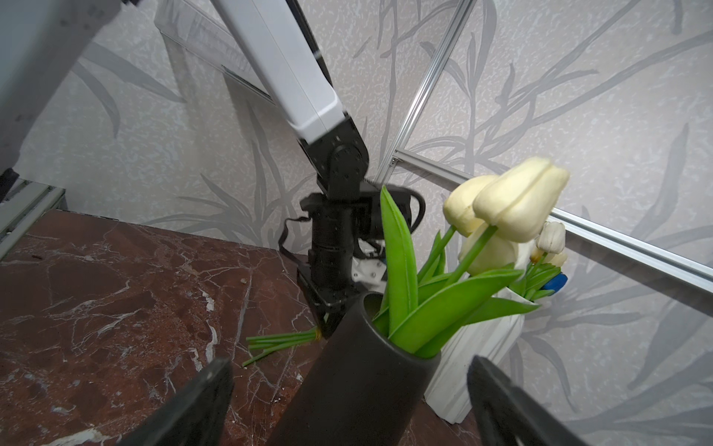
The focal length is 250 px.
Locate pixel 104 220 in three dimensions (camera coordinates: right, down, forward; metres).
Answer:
(-0.458, -0.007, 0.472)

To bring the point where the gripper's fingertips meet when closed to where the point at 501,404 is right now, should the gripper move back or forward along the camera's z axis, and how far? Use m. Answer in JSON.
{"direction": "back", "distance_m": 0.021}

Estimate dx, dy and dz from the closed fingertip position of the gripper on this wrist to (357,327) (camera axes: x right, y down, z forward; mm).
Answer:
(8, 16, 80)

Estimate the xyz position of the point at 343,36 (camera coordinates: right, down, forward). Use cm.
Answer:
(-0.9, -45.0, 64.1)

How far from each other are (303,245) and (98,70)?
59.4cm

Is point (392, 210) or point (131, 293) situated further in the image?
point (131, 293)

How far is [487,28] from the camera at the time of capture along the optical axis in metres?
0.709

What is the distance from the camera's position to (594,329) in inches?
17.45

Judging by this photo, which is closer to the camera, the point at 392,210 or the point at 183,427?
the point at 183,427

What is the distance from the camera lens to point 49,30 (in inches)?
7.42

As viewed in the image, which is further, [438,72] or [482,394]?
[438,72]

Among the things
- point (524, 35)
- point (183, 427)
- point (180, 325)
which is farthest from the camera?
point (524, 35)

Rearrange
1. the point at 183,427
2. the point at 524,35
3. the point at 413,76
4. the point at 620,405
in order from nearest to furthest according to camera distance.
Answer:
the point at 183,427
the point at 620,405
the point at 524,35
the point at 413,76

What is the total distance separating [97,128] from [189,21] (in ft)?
0.863

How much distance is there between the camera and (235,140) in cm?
61.6

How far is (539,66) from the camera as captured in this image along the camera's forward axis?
1.940 feet

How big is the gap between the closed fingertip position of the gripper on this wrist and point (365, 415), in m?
0.100

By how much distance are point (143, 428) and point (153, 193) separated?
2.151 ft

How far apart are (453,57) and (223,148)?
28.43 inches

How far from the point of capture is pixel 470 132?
0.687m

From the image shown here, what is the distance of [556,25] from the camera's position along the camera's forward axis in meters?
0.579

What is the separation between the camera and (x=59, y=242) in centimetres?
38.3

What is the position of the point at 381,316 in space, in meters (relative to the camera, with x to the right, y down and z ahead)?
(0.024, 0.058, 0.171)

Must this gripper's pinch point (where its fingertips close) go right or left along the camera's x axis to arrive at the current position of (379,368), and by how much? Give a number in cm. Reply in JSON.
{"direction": "right", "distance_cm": 2.2}

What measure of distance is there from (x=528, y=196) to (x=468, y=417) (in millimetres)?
502

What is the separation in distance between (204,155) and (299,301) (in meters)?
0.392

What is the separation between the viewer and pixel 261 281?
53.8 cm
